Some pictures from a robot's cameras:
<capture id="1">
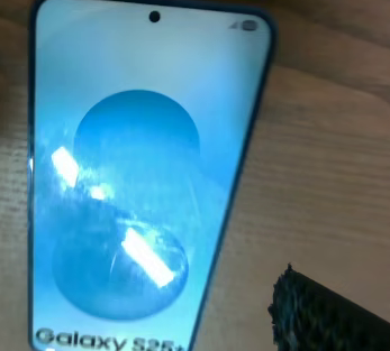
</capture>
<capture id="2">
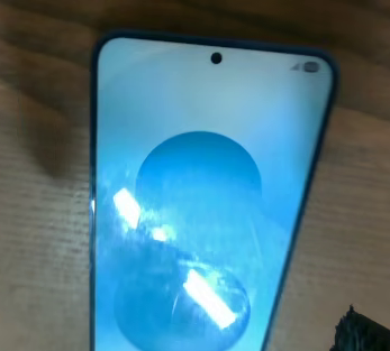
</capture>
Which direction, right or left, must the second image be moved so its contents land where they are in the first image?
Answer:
Left.
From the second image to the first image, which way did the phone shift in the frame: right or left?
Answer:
Left.
